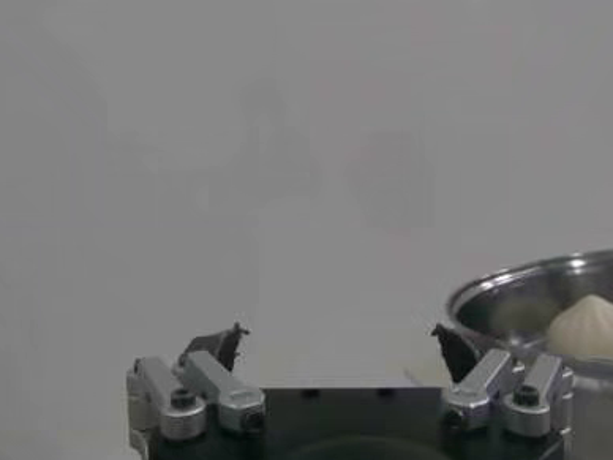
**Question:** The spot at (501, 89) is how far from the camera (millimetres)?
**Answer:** Approximately 658 mm

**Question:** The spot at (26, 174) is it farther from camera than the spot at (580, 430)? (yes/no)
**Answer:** Yes

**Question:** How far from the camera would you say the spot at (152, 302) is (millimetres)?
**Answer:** Approximately 663 mm

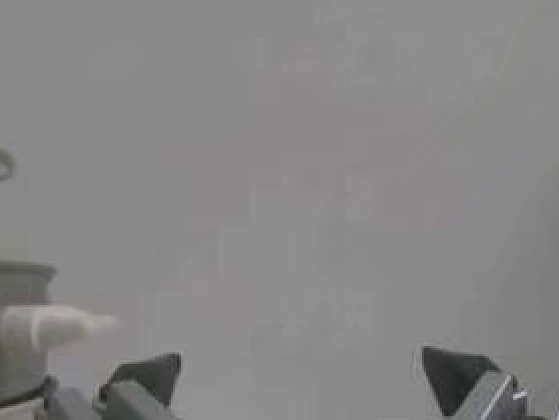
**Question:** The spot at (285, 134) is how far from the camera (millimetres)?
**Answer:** Approximately 735 mm

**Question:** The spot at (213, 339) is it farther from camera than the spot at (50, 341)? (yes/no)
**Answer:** Yes

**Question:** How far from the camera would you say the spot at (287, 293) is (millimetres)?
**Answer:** Approximately 718 mm

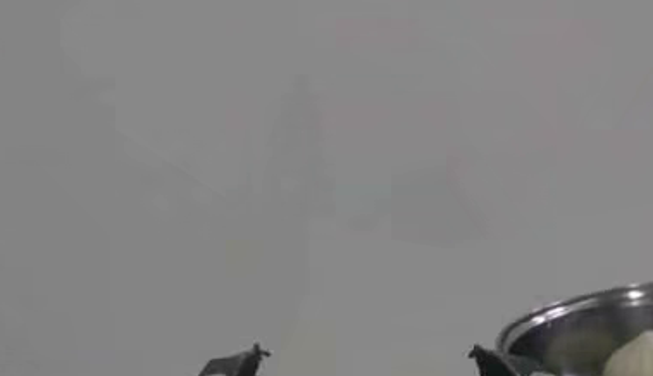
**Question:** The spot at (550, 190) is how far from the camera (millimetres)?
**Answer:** Approximately 685 mm

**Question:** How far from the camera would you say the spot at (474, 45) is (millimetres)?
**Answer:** Approximately 671 mm

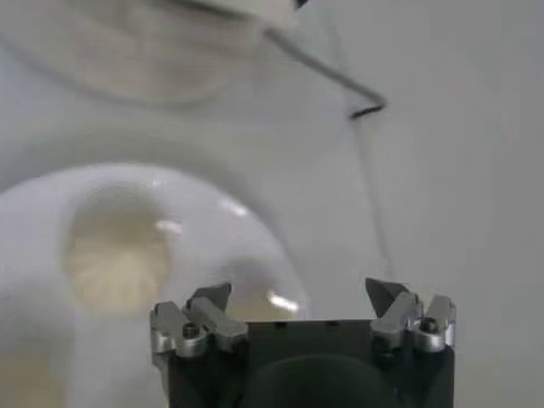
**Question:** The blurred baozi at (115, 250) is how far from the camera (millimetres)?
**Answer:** Approximately 310 mm

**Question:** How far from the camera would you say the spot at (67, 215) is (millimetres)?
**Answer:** Approximately 290 mm

